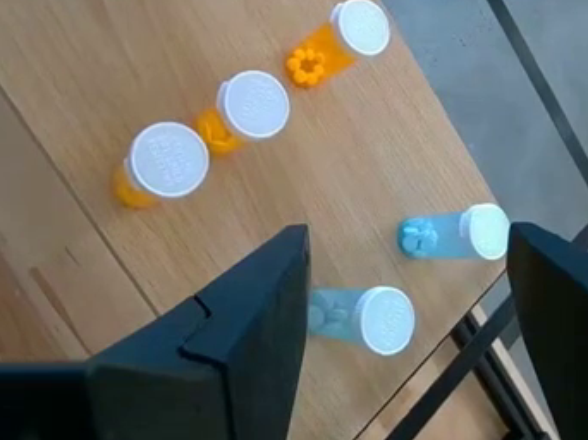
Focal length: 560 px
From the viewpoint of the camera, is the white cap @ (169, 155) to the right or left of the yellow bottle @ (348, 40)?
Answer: left
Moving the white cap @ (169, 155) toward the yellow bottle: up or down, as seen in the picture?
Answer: up
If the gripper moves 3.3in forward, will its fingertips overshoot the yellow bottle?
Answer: no
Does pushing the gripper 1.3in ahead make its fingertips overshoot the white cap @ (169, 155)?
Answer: no
